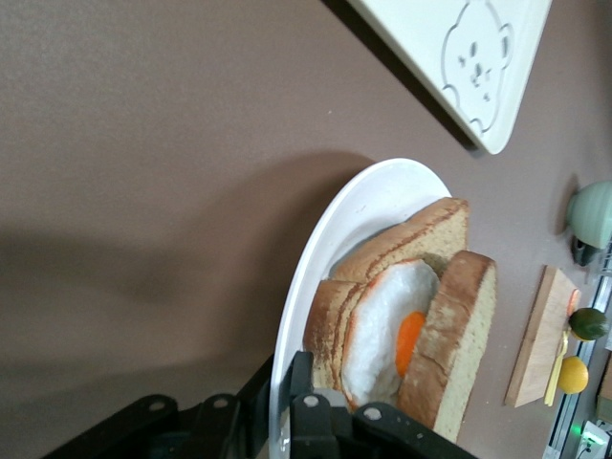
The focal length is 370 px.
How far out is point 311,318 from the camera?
0.538 ft

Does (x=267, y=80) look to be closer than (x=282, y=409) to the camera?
No

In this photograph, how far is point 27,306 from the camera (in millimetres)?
115

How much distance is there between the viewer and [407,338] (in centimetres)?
18.8

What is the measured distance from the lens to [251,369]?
7.33 inches

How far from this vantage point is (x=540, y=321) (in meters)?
0.588

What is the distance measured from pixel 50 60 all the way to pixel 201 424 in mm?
112

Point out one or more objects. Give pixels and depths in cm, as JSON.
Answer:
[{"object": "fried egg", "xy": [392, 335], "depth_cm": 18.5}, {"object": "bottom slice", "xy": [411, 239], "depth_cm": 19.3}]

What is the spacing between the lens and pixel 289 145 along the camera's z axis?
175 millimetres

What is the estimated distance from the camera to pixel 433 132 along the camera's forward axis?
0.867 feet

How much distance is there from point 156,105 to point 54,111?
0.102ft

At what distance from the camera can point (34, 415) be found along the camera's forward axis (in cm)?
12.3

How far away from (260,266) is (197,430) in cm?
8.9

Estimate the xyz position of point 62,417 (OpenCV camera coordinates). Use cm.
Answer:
(-8.7, 6.4, 12.9)

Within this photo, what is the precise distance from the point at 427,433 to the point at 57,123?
5.48 inches

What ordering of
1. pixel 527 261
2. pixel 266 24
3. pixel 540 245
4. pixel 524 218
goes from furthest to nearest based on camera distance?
pixel 540 245, pixel 527 261, pixel 524 218, pixel 266 24

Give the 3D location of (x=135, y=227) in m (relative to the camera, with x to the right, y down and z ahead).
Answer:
(-0.063, -0.003, 0.133)

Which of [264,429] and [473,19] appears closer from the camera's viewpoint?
[264,429]
